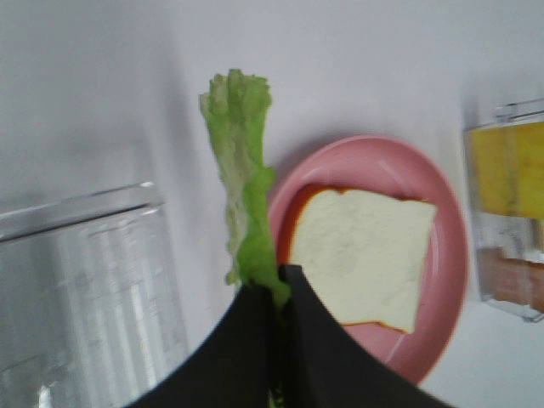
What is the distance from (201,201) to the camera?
0.290 meters

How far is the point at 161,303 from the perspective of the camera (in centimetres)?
27.6

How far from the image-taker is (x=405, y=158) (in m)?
0.344

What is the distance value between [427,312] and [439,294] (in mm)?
19

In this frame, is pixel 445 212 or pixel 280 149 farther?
pixel 445 212

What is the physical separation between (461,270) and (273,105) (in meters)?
0.217

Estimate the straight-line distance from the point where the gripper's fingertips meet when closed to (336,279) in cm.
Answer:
20.0

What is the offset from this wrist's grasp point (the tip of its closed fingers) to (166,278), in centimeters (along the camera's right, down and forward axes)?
(-6.9, 3.0, 15.8)

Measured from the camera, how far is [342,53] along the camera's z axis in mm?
345

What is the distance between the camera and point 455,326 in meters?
0.356

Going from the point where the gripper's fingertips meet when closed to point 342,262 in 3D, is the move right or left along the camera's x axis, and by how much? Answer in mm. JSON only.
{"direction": "right", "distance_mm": 54}

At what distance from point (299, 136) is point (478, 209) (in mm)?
208

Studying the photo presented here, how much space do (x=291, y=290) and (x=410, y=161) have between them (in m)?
0.273

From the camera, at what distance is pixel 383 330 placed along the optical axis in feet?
1.174

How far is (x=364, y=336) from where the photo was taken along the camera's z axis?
13.71 inches

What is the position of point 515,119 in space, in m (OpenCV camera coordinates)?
(0.213, -0.057, 0.368)

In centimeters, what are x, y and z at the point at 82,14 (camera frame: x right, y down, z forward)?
(-11.4, -10.3, 25.6)

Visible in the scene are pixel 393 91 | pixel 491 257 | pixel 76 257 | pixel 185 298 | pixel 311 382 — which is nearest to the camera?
pixel 311 382

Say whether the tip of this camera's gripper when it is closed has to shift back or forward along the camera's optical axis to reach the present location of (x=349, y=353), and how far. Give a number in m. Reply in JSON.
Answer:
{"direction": "back", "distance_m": 0.046}

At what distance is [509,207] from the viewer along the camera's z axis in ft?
1.239

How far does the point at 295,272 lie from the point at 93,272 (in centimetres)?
18.9

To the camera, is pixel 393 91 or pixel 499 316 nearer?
pixel 393 91

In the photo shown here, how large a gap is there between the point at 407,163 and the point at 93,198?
240 mm

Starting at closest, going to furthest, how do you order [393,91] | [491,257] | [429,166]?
[429,166]
[393,91]
[491,257]

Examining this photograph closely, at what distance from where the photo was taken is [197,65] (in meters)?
0.289

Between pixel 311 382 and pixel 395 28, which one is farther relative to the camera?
pixel 395 28

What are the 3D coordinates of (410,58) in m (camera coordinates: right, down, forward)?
(0.126, -0.114, 0.380)
